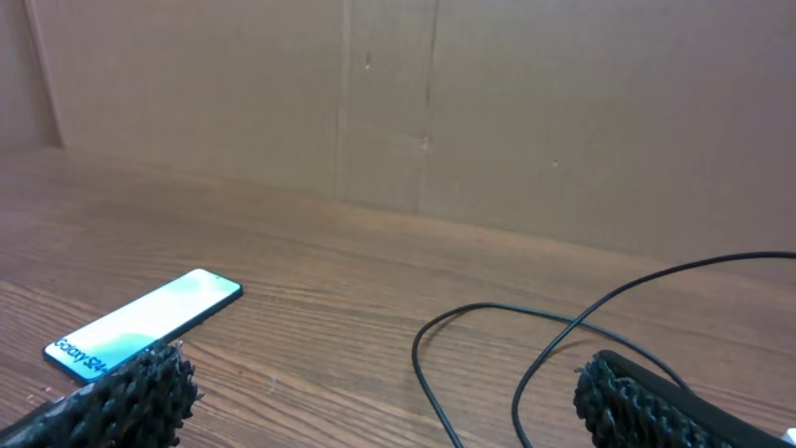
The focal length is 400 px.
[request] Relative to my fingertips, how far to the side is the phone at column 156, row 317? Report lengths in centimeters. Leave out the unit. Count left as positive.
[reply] 23.1
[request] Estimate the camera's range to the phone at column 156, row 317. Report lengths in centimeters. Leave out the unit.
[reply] 38.6
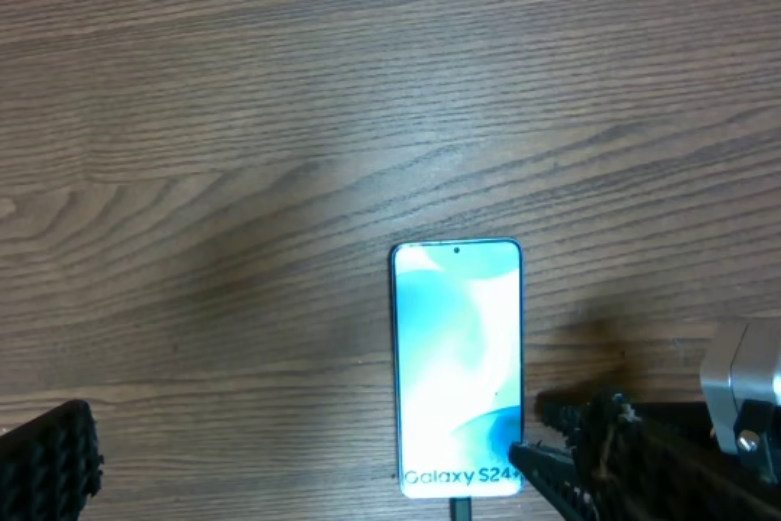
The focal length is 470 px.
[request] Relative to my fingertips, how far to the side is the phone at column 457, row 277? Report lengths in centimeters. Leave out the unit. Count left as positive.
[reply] -7.7
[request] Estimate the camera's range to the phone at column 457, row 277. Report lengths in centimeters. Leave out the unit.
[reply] 27.2
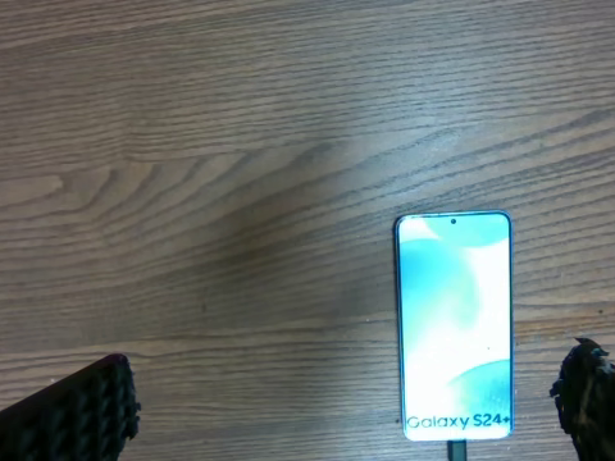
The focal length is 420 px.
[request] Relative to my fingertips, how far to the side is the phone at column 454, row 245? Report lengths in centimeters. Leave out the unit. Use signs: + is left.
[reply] -7.7
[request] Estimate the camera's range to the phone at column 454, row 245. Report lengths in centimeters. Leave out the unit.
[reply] 27.2
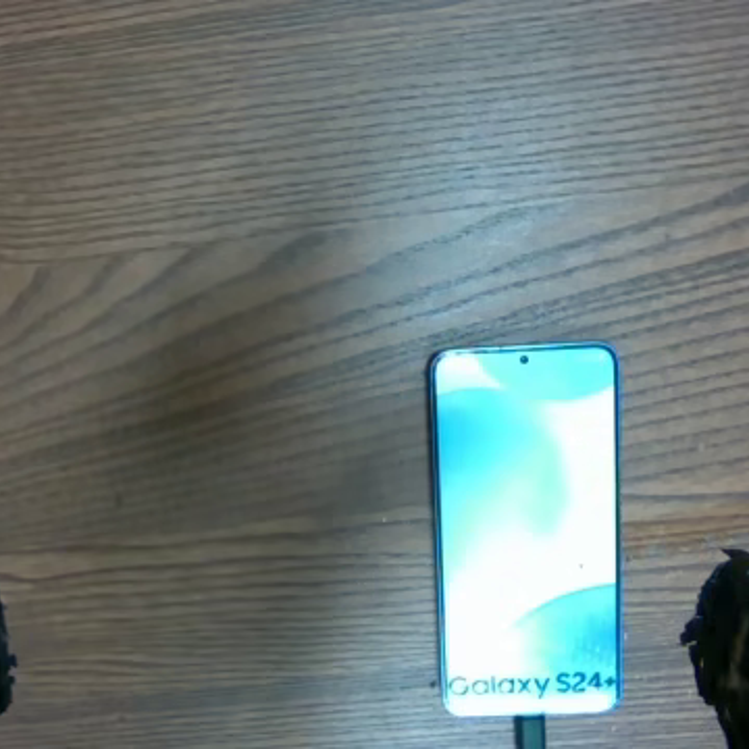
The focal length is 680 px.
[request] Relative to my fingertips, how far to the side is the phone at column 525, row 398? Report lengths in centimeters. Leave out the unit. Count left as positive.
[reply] -7.7
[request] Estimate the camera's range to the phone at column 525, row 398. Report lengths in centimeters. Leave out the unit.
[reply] 27.2
